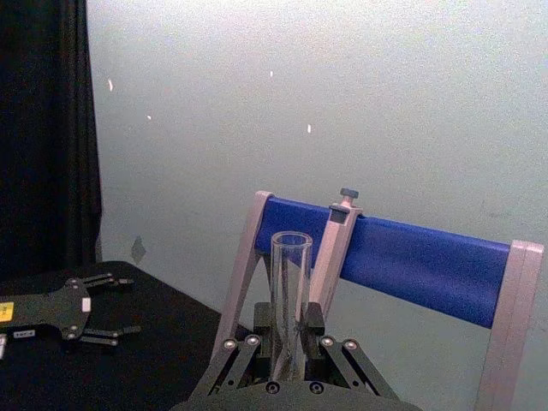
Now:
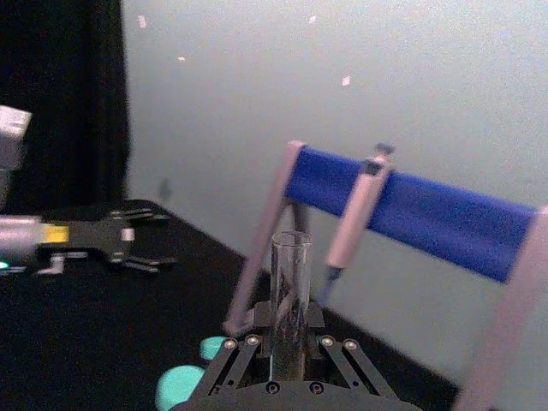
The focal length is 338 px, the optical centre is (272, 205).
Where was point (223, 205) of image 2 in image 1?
[195, 263]
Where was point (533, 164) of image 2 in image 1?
[500, 199]
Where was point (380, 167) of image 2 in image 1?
[347, 212]
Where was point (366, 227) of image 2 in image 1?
[340, 275]
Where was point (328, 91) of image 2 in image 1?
[292, 140]
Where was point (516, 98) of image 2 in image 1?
[473, 137]
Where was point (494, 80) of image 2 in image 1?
[450, 121]
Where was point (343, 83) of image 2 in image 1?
[307, 132]
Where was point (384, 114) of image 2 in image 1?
[349, 159]
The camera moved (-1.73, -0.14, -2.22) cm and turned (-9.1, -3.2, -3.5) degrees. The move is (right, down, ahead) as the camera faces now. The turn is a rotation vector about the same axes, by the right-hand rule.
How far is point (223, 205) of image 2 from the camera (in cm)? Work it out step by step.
Same point in image 1: (195, 263)
Lens distortion: small
Without the rotation = (195, 263) rotated by (9.1, 3.2, 3.5) degrees = (214, 204)
Parallax in x = 214 - 223 = -9 px, too small to triangulate
Depth ≈ 73.3 cm
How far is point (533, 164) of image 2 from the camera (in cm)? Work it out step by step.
Same point in image 1: (500, 199)
Lens distortion: small
Without the rotation = (500, 199) rotated by (9.1, 3.2, 3.5) degrees = (533, 159)
Parallax in y = 159 - 164 = -5 px, too small to triangulate
Depth ≈ 35.7 cm
